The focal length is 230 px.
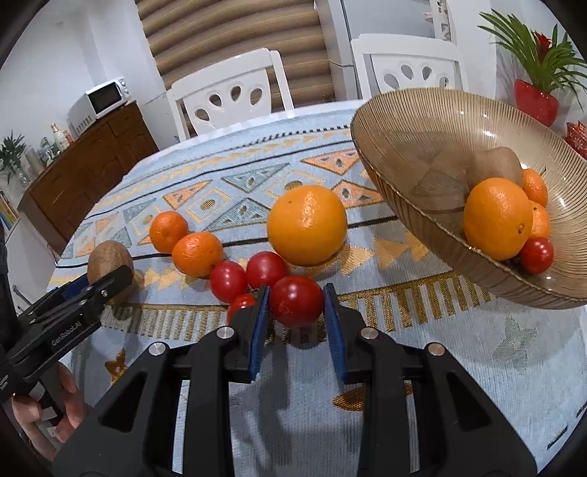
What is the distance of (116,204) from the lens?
1.093ft

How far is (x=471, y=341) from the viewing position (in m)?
0.095

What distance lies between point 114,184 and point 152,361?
1.596m

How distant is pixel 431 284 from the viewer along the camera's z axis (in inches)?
5.08

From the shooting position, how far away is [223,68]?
1.651 feet

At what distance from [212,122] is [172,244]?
55.4cm

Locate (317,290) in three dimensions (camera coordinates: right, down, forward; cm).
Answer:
(1.2, 2.8, 11.4)

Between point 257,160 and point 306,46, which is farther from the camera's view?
point 306,46

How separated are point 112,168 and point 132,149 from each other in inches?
10.55

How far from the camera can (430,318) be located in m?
0.115

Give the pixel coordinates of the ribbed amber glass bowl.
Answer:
(421, 146)

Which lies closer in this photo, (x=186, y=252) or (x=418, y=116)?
(x=186, y=252)

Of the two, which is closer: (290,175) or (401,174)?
(401,174)

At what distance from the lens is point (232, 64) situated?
49.9 centimetres

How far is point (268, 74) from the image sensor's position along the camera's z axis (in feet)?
1.760

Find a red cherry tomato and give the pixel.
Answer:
[296, 301]

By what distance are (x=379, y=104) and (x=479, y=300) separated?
19.3 centimetres

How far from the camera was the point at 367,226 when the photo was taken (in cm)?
17.5

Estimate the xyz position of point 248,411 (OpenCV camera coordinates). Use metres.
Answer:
(-0.027, 0.104, 0.102)
